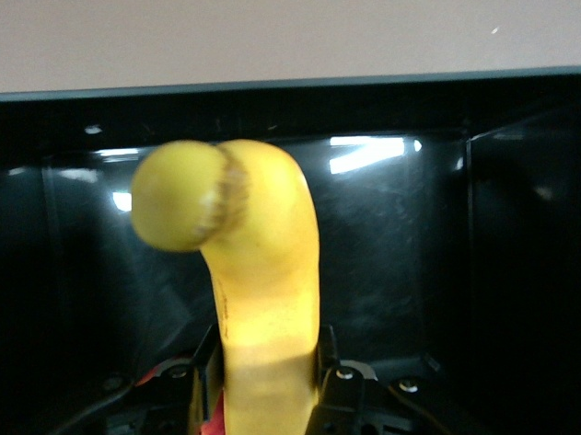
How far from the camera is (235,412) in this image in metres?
0.13

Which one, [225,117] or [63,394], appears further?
[63,394]

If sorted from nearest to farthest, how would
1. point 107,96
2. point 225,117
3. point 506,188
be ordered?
point 107,96, point 225,117, point 506,188

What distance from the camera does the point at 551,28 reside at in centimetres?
26.3

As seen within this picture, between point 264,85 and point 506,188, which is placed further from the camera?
point 506,188

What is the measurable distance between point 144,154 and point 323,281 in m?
0.15

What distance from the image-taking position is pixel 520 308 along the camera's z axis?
0.23 meters

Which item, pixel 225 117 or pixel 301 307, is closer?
pixel 301 307

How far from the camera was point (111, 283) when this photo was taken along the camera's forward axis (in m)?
0.25

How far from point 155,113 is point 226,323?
0.10 meters

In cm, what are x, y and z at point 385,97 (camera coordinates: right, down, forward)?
(4.4, -5.6, 16.7)

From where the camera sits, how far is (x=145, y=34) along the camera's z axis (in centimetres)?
24.2

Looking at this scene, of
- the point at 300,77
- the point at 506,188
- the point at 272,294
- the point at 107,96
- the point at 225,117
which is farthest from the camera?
the point at 300,77

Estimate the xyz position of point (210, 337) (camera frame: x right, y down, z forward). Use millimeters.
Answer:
(-33, 50, 147)

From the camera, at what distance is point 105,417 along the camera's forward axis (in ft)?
0.33

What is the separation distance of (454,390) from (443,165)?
17.6 cm

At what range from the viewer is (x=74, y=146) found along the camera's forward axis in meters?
0.23

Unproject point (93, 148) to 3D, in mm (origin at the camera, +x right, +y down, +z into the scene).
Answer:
(-128, -45, 233)

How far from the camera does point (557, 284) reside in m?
0.20

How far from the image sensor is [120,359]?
0.820ft

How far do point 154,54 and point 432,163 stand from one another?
0.688 feet

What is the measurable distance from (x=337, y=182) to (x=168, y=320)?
0.508 ft

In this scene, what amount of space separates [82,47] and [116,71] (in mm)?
26
